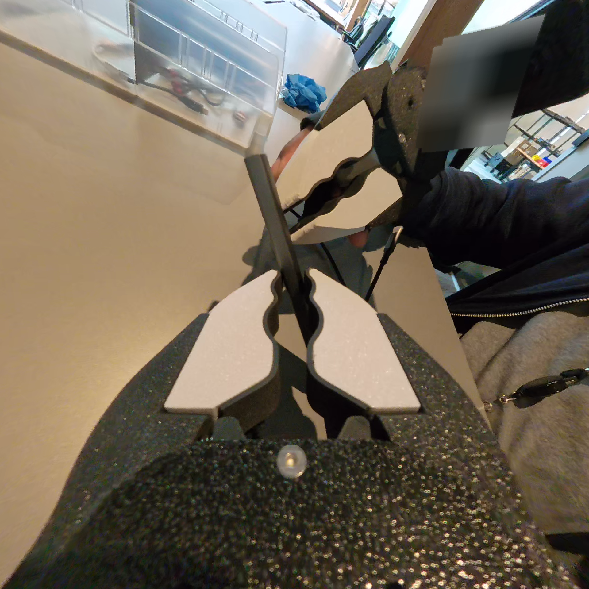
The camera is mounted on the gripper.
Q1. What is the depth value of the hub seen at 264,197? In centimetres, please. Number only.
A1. 11.0

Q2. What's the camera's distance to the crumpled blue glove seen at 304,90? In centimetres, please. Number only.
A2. 52.4

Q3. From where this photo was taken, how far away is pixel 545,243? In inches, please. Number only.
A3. 13.1

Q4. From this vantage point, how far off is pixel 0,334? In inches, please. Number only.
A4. 4.8

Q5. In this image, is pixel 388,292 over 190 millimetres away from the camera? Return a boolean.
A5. true

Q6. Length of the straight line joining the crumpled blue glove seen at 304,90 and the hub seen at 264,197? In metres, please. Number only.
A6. 0.569

